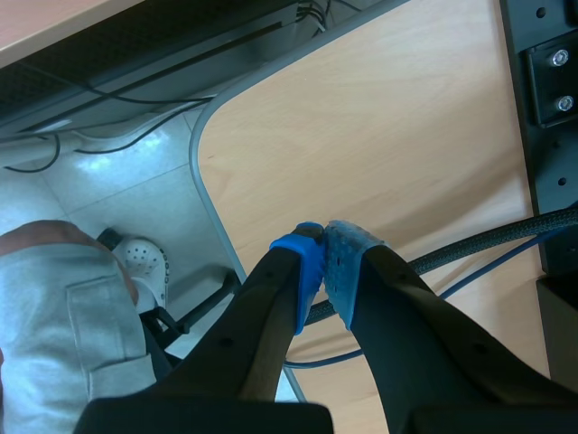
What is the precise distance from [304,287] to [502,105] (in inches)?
8.95

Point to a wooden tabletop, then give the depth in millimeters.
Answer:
(380, 117), 253 millimeters

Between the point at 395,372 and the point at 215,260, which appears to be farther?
the point at 215,260

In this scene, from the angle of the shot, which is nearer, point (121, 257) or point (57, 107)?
point (57, 107)

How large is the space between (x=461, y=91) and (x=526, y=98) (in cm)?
4.3

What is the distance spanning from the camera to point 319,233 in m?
0.122

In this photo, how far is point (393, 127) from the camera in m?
0.255

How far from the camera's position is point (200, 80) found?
0.609 meters

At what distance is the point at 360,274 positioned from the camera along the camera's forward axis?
4.14 inches

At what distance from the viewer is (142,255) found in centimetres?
100.6

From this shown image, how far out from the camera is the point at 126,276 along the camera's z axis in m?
0.697

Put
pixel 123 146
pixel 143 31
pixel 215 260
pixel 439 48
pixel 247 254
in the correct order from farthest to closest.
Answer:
pixel 215 260 > pixel 123 146 > pixel 143 31 > pixel 247 254 > pixel 439 48

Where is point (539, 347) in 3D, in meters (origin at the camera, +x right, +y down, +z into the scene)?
(0.223, 0.111, 0.316)

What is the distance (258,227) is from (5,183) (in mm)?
1031

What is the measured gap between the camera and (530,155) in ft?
0.841

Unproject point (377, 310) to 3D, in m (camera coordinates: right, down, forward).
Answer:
(0.023, 0.023, 0.095)

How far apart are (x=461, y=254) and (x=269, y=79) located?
7.30 inches

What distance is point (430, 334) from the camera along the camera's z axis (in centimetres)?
7.2
